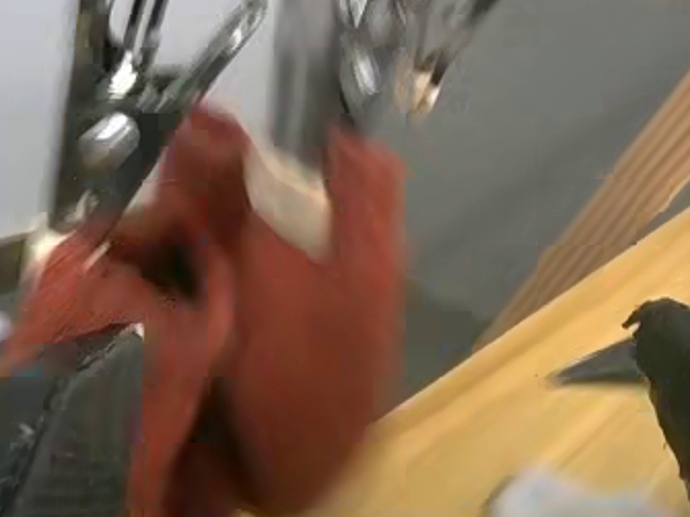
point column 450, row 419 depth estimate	36 cm.
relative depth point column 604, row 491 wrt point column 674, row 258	-14 cm.
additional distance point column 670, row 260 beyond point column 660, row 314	39 cm.
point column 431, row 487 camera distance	33 cm.
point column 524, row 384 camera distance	39 cm.
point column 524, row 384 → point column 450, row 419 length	5 cm.
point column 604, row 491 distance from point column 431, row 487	9 cm.
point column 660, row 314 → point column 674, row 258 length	43 cm.
